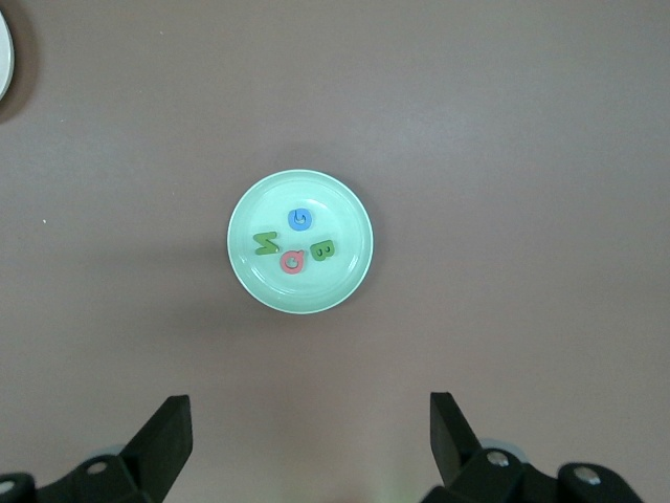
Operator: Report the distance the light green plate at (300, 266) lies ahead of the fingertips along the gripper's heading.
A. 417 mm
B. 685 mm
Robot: A
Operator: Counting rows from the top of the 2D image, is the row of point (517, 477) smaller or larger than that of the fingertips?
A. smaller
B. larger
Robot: B
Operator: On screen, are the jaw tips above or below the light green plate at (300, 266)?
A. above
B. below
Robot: B
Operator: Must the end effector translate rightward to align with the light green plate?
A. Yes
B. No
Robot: B
